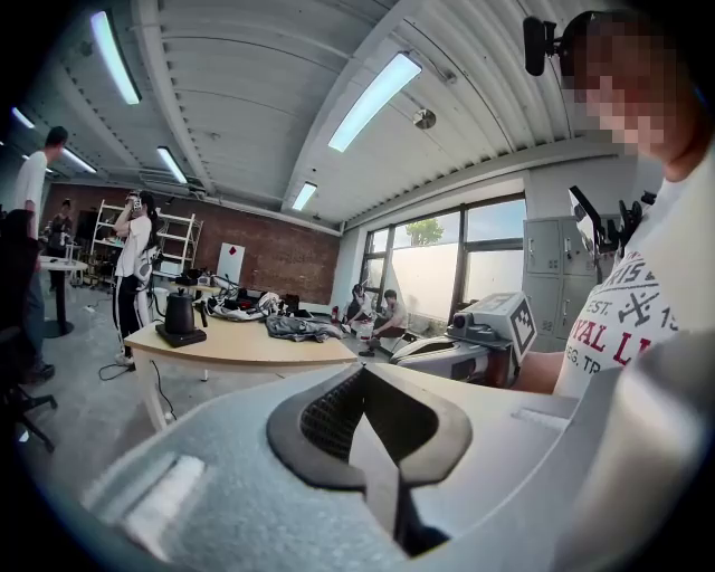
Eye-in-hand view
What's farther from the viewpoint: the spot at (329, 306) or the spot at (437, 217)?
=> spot at (329, 306)
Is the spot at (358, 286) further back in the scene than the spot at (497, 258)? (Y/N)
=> Y
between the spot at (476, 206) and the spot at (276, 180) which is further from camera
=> spot at (276, 180)
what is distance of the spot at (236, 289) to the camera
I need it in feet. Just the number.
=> 3.9
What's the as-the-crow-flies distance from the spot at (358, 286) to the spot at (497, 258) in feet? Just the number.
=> 8.2
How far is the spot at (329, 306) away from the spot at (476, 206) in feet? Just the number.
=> 14.7
